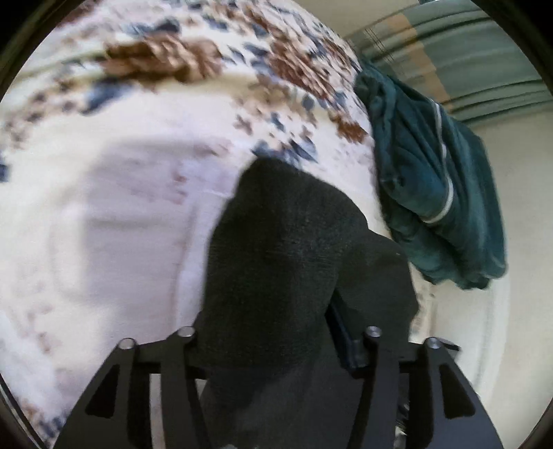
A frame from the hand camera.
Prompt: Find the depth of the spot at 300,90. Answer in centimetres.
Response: Somewhere near 25.7 centimetres.

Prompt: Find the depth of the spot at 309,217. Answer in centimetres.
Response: Somewhere near 9.5 centimetres.

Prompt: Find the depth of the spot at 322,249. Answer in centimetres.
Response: Somewhere near 9.3 centimetres.

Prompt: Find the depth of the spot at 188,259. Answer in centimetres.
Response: Somewhere near 15.9 centimetres.

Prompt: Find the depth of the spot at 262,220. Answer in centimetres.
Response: Somewhere near 9.1 centimetres.

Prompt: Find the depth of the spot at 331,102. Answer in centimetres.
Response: Somewhere near 32.8 centimetres.

